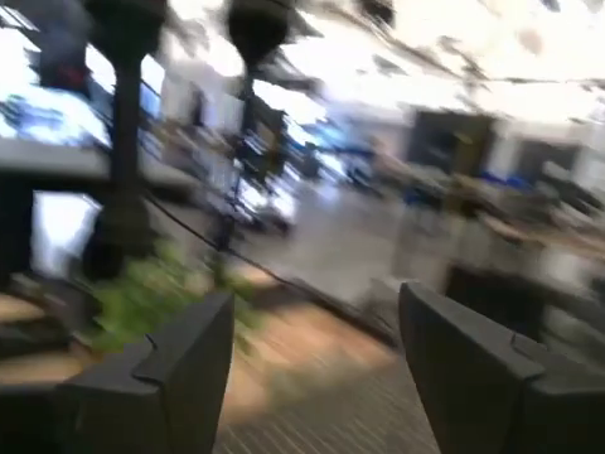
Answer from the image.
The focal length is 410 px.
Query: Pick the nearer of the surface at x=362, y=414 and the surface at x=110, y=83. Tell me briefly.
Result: Pretty sure it's the surface at x=362, y=414.
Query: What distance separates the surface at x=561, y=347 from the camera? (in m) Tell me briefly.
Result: Close to 2.498 m.
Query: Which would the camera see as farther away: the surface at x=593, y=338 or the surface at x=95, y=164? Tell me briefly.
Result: The surface at x=593, y=338 is farther.
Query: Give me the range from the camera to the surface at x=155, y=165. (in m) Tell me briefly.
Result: About 1.052 m from the camera.
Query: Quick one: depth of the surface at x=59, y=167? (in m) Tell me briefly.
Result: 0.809 m or so.
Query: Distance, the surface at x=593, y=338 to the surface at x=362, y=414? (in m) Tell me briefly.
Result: I'd say 2.747 m.
